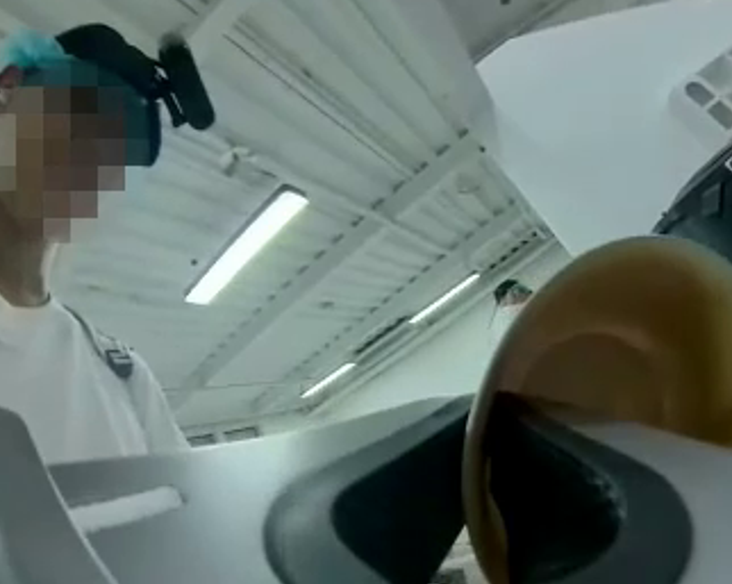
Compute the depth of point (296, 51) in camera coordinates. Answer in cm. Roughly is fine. 160 centimeters
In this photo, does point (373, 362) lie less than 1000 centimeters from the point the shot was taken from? Yes
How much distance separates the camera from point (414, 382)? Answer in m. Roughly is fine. 5.53 meters
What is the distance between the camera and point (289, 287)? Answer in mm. 3568 millimeters
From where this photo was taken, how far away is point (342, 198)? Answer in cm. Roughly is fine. 264 centimeters
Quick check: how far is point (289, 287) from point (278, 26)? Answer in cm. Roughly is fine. 245 centimeters
